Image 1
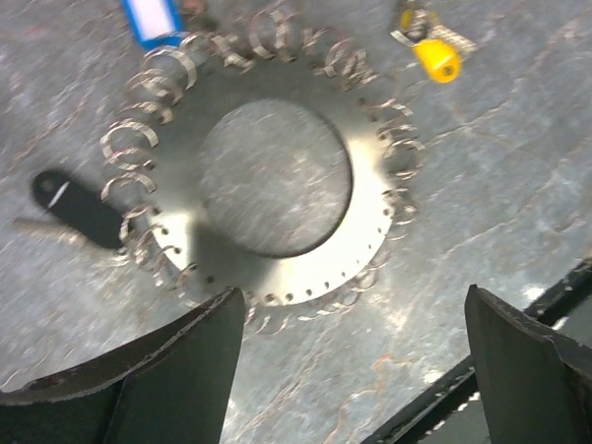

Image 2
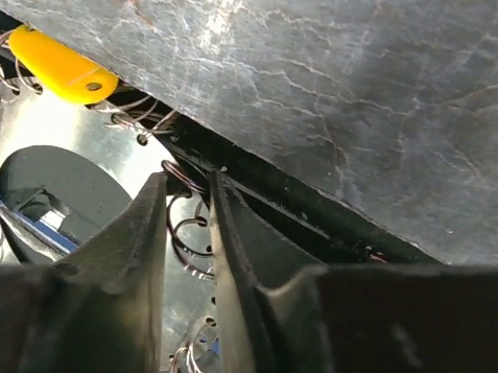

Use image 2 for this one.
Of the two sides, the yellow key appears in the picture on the left.
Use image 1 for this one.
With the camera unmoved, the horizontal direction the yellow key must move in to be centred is left.
